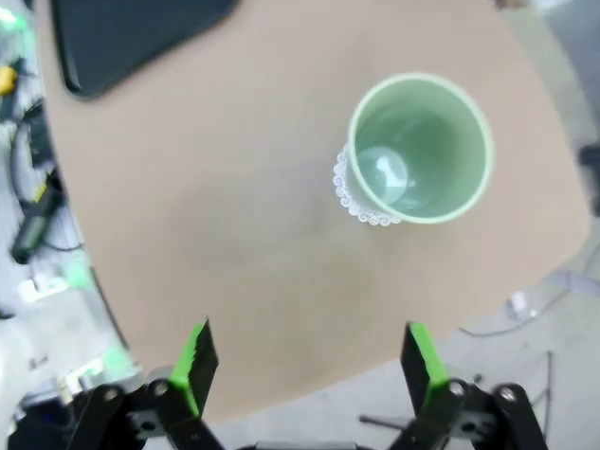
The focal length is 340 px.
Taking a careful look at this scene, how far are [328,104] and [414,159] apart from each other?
106 millimetres

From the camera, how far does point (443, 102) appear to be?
0.644 ft

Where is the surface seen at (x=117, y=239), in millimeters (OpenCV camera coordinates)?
(-212, 15, 360)

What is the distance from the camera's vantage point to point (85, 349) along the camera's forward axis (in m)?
0.463

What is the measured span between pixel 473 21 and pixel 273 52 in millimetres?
247

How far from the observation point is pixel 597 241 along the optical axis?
117.7 cm

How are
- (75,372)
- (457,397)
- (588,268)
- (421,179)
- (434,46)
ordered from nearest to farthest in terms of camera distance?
(457,397), (421,179), (434,46), (75,372), (588,268)

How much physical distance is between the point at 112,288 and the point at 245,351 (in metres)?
0.176

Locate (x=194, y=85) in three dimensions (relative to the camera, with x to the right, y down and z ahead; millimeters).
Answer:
(-117, -156, 350)

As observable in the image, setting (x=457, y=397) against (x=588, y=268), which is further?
(x=588, y=268)

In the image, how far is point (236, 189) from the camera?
13.83 inches

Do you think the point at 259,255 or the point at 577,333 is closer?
the point at 259,255

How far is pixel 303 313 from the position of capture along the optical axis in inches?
13.90

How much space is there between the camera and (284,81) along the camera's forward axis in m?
0.345

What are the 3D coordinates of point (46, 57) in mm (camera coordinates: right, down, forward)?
(-369, -249, 360)

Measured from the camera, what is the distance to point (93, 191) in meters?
0.360

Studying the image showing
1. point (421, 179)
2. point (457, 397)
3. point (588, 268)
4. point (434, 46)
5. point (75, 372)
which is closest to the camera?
point (457, 397)

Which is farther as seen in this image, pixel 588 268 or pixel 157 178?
pixel 588 268

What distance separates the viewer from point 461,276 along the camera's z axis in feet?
1.123

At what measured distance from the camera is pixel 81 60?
14.03 inches

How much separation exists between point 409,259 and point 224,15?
343mm

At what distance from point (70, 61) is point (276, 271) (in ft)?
1.308

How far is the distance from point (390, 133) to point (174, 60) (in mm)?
258
